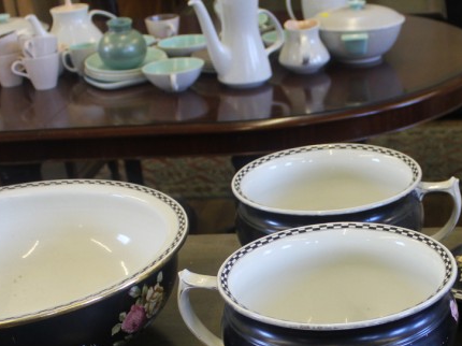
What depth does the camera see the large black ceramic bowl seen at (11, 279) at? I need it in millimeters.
1168 mm
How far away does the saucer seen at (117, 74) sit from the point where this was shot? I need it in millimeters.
2024 mm
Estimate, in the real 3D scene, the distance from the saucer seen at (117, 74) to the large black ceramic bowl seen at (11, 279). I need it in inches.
36.7 in
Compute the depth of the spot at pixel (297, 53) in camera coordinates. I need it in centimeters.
200.0 cm
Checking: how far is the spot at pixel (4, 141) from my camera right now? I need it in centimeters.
178.9 cm
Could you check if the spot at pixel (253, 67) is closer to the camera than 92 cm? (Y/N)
N
